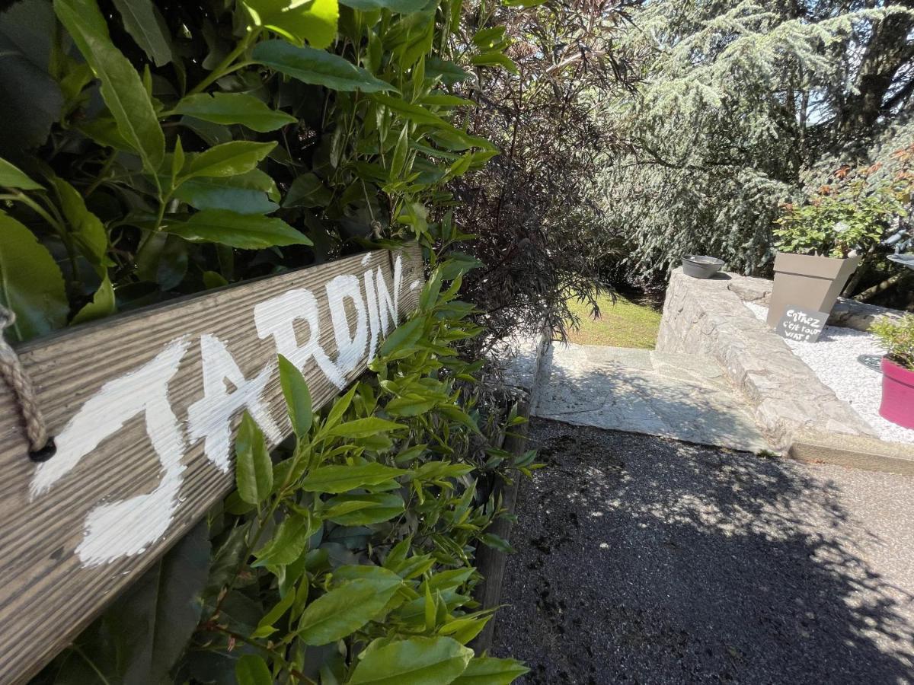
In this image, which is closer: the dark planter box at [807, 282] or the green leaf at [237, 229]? the green leaf
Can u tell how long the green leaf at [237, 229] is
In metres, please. approx. 0.099 metres
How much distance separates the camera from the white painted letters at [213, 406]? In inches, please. approx. 15.0 inches
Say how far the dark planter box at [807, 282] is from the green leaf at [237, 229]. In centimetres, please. approx. 212.8 centimetres
